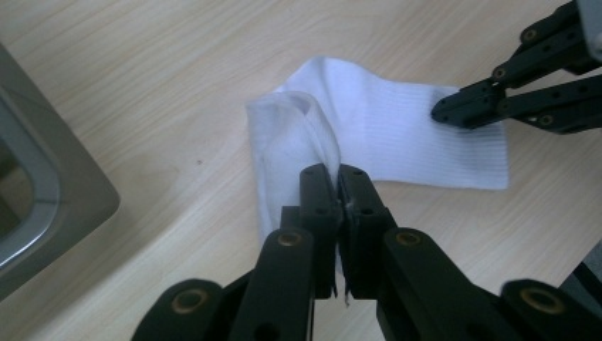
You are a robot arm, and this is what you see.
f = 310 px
- What's the depth to the sock @ (384, 131)?
- 213 mm.
- What is the distance between the camera and the surface at (266, 269)?
- 62 mm.
- From the camera, how far is the tray @ (57, 206)?
- 117 mm.
- What's the distance to the surface at (351, 162) from the camera position?
- 210 mm.
